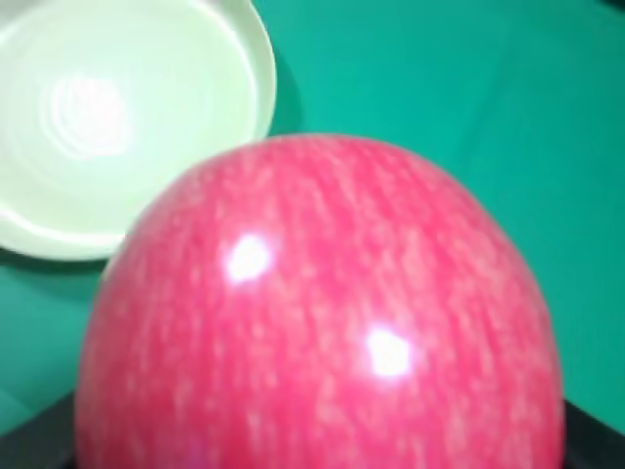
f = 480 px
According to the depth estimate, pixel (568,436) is 7.5cm from the camera.
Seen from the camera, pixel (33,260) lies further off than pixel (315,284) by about 18.2cm.
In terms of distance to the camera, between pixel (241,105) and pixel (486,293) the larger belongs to pixel (241,105).
